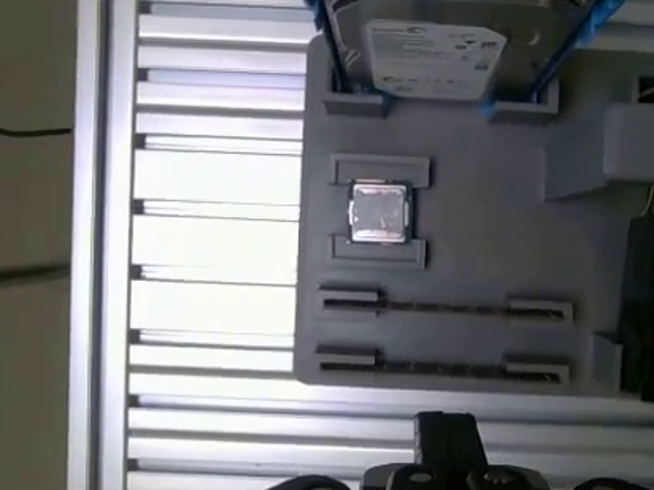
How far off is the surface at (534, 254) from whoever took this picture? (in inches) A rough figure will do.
Around 14 in
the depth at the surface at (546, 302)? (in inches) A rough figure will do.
Around 13 in
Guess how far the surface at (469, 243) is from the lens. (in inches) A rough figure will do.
Around 14 in
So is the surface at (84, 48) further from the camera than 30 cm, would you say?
Yes
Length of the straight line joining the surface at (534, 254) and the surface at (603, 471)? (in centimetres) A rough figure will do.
Around 14 cm
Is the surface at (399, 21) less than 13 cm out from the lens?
No
